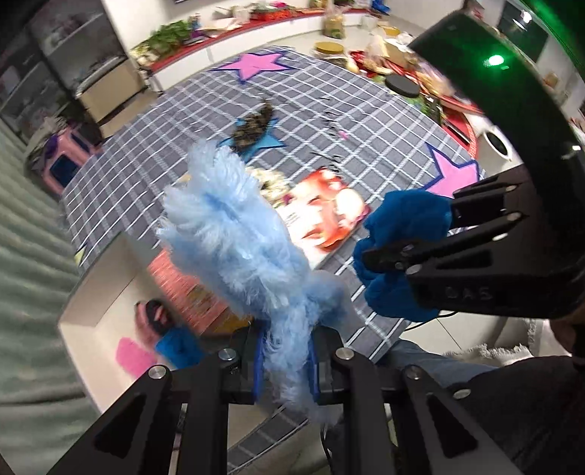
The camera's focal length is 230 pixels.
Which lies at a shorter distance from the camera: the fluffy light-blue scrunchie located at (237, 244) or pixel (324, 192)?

the fluffy light-blue scrunchie located at (237, 244)

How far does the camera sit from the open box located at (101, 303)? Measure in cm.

26.7 cm

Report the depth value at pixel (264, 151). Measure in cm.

39.6 cm

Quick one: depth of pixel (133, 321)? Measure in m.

0.282 m

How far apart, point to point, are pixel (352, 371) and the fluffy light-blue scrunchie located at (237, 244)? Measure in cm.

5.7 cm

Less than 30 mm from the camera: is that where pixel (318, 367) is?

no

